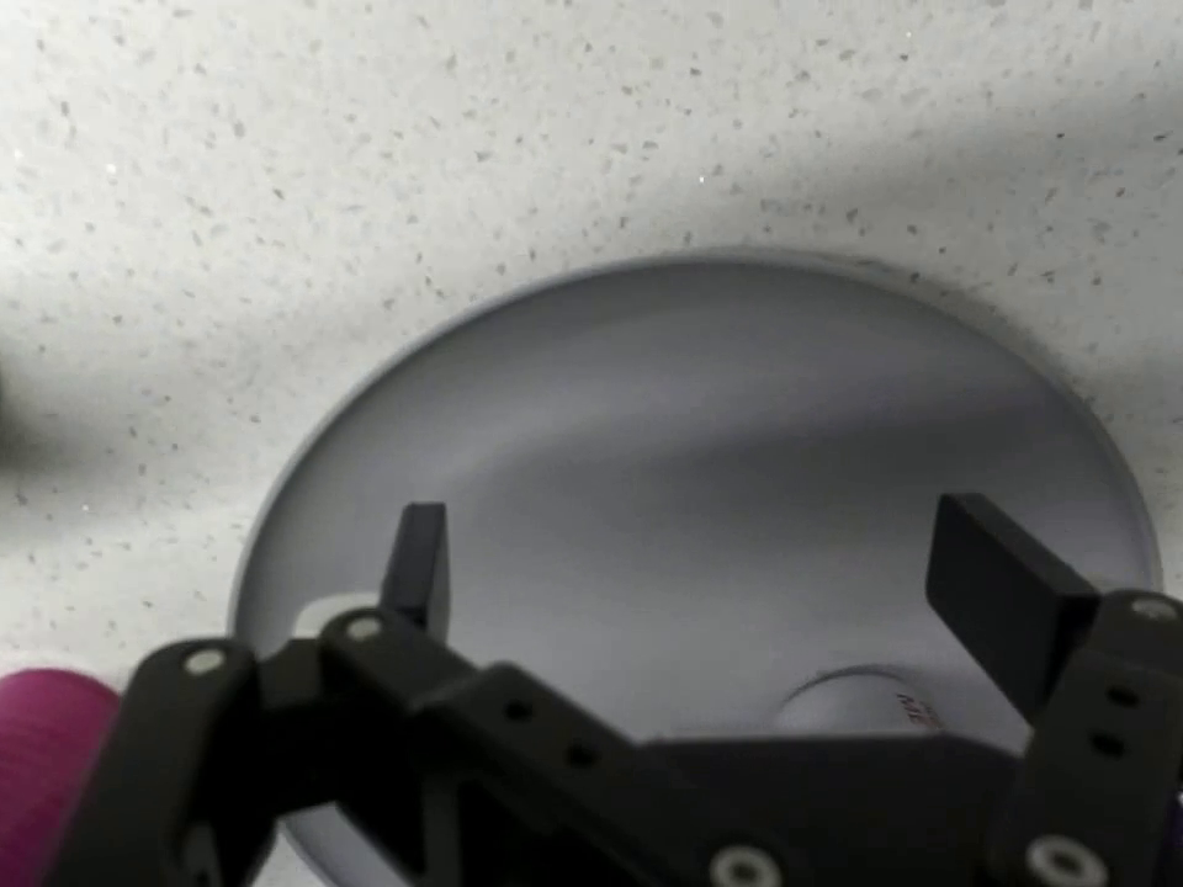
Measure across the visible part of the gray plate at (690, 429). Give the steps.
Real size ≈ 22.9 cm
Edges: (276, 491), (1142, 506)
Size in the image = √((1142 − 276)² + (506 − 491)²) = 866 px
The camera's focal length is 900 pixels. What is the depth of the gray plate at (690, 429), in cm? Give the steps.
Distance from the camera = focal length × real size ÷ size in the image = 900 × 22.9 ÷ 866 = 23.8 cm
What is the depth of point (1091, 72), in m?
0.208
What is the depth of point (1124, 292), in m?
0.228
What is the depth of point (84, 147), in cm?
21.8
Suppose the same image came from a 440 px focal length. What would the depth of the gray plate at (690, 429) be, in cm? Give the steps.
Distance from the camera = focal length × real size ÷ size in the image = 440 × 22.9 ÷ 866 = 11.6 cm
